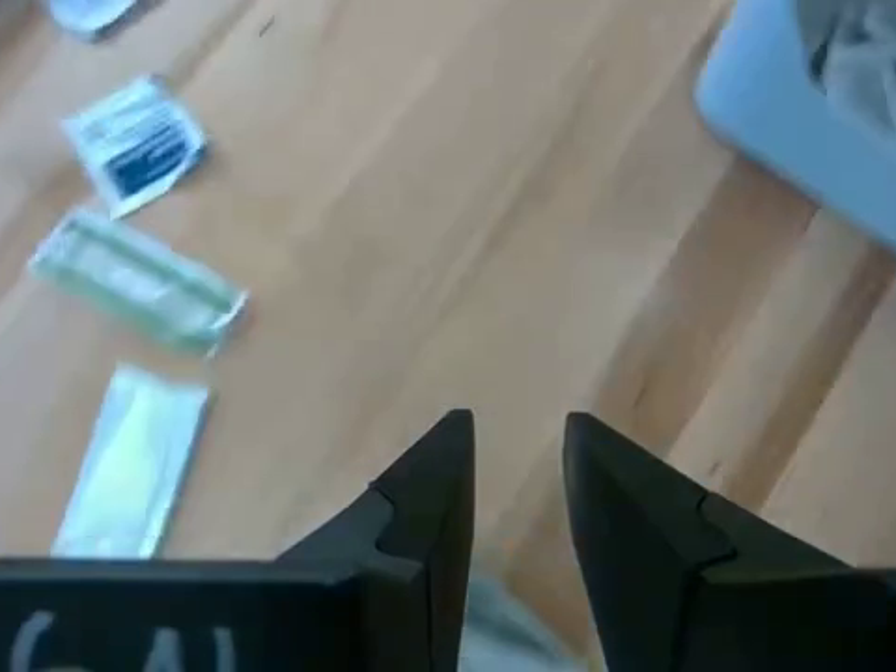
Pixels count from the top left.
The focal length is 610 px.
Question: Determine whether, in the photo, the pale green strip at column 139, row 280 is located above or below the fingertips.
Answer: The pale green strip at column 139, row 280 appears above the fingertips in the photo.

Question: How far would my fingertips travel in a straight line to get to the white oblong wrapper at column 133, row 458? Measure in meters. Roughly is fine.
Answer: About 0.20 m from the white oblong wrapper at column 133, row 458.

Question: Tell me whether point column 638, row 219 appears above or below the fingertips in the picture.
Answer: In the picture, point column 638, row 219 is above the fingertips.

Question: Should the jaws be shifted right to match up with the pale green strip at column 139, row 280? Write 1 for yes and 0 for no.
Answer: 0

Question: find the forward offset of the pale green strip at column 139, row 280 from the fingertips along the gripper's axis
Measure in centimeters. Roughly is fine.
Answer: 15 cm.

